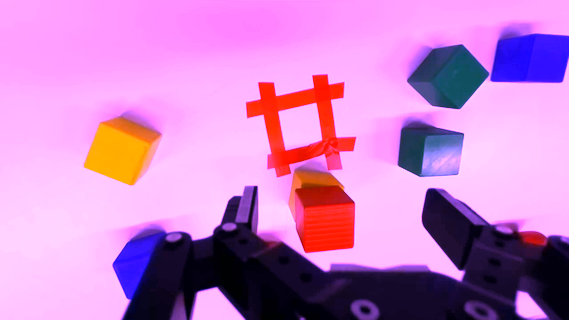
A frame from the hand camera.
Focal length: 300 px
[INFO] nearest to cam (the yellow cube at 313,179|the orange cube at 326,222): the orange cube
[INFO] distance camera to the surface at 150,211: 363 mm
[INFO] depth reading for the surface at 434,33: 358 mm
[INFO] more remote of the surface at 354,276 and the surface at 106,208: the surface at 106,208
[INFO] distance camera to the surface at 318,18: 337 mm
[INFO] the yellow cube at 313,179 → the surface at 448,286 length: 272 mm
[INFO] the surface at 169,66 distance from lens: 328 mm
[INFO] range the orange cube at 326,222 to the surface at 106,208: 257 mm
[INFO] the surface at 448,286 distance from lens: 79 mm
